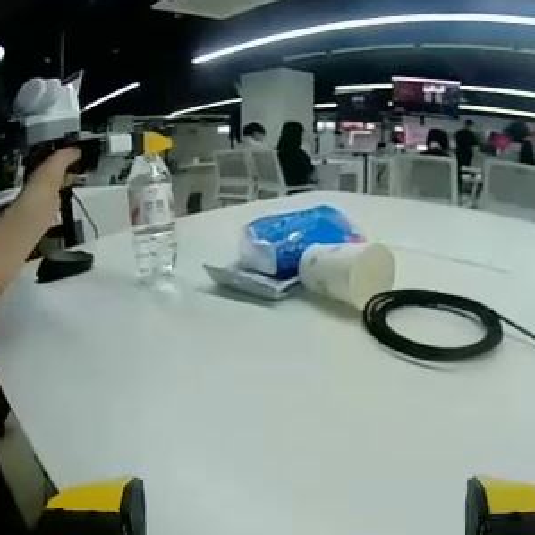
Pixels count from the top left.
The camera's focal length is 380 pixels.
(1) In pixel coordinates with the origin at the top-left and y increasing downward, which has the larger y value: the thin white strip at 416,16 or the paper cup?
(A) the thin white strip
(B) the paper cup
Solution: B
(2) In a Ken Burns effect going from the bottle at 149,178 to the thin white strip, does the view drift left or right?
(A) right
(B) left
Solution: A
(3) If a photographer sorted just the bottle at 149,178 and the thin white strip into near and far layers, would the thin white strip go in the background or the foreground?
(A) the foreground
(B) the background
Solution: B
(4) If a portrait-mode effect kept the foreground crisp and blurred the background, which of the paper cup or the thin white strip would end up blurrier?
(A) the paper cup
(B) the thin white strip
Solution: B
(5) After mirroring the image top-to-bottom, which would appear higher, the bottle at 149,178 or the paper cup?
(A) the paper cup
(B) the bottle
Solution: A
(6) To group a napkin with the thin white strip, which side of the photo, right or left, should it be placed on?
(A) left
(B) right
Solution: B
